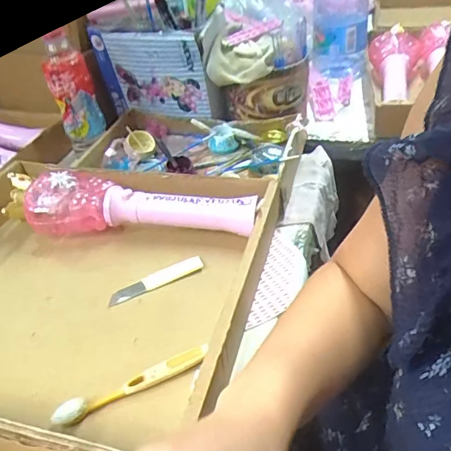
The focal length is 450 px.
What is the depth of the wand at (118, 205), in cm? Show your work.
Edges: (7, 205), (256, 208)
True span ≈ 30.6 cm
Span in pixels = √((256 − 7)² + (208 − 205)²) = 249 px
Depth = focal length × true span ÷ span in pixels = 450 × 30.6 ÷ 249 = 55.3 cm
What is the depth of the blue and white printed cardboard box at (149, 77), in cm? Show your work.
Edges: (88, 28), (210, 116)
True span ≈ 23.2 cm
Span in pixels = √((210 − 88)² + (116 − 28)²) = 150 px
Depth = focal length × true span ÷ span in pixels = 450 × 23.2 ÷ 150 = 69.6 cm
